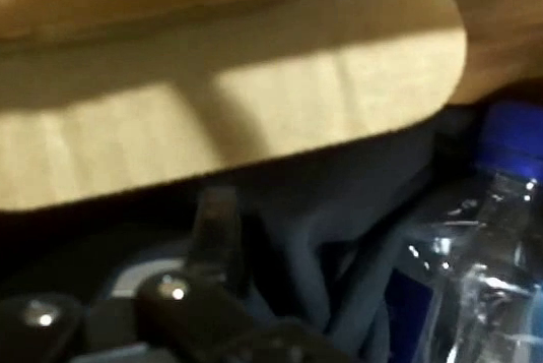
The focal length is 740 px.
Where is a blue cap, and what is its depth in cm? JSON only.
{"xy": [529, 143], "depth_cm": 21.8}
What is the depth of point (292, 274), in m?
0.196
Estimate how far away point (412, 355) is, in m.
0.193
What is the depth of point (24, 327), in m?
0.104
